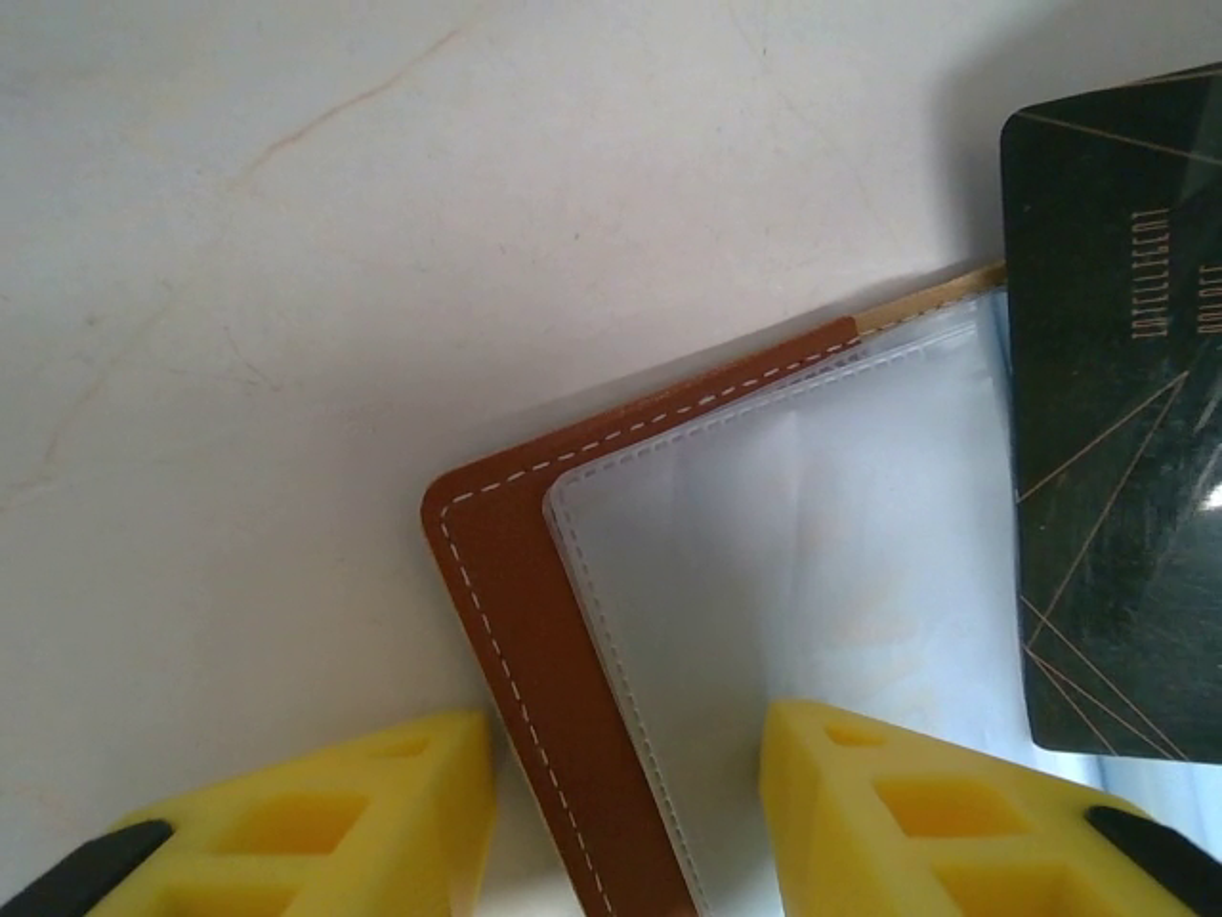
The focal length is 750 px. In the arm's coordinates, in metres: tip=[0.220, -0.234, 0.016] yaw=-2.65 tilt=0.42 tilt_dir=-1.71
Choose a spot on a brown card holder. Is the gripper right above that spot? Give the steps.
Brown card holder: at (485, 526)
Going straight down, the gripper lands at: (624, 736)
Error right in the picture ≈ -0.017 m
Error up in the picture ≈ 0.027 m
Picture right, in the arm's axes = (cos(yaw), sin(yaw)) = (cos(-2.65), sin(-2.65)) = (-0.882, -0.472)
Picture up, in the arm's axes = (-sin(yaw), cos(yaw)) = (0.472, -0.882)
Move = error right · picture right + error up · picture up = -0.017 · (-0.882, -0.472) + 0.027 · (0.472, -0.882) = (0.028, -0.016) m
Goal = tip + move = (0.220, -0.234) + (0.028, -0.016) = (0.248, -0.250) m
Length of the move = √(0.028² + (-0.016)²) = 0.032 m
Lined up (within 0.02 m)? 0.032 ≥ 0.02, so no
